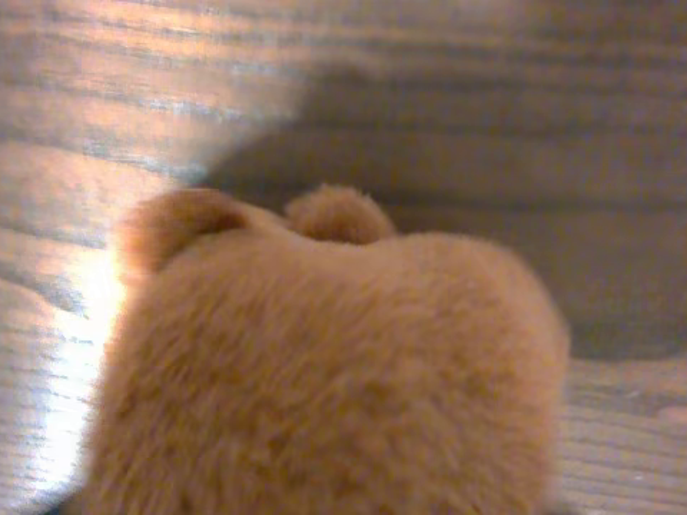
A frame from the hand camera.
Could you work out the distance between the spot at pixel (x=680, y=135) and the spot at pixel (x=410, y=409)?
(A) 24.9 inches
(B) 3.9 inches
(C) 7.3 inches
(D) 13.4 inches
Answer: B
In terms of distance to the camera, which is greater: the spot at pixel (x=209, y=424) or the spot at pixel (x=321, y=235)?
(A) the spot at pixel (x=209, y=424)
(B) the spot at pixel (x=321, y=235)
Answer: B
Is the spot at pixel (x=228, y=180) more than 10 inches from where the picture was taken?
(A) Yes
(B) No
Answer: B
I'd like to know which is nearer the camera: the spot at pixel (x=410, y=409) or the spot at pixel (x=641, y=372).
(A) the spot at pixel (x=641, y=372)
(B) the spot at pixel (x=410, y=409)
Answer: B
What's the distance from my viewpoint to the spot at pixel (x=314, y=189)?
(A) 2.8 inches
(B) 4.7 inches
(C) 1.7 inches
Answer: B
